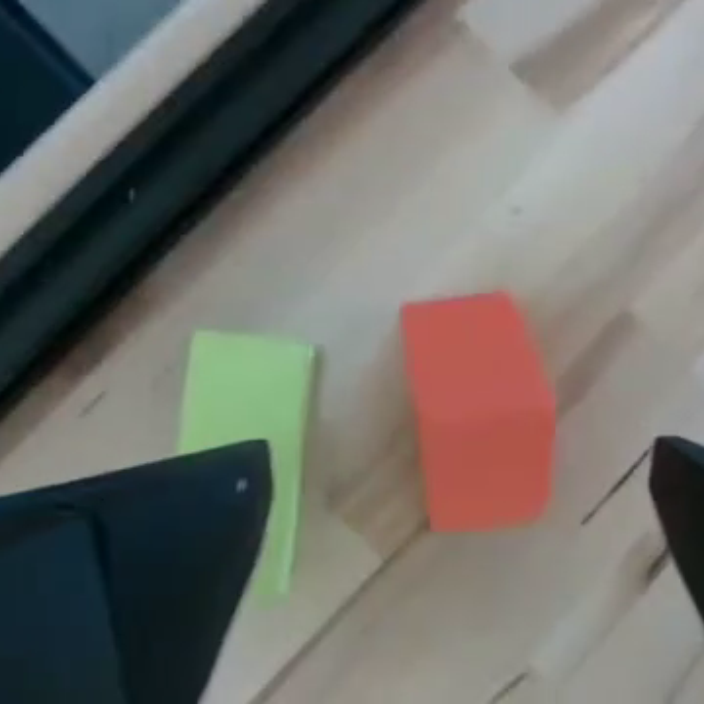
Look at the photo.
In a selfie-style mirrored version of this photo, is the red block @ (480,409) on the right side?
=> no
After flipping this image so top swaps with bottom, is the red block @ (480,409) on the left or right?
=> right
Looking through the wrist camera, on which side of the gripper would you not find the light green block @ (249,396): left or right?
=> right
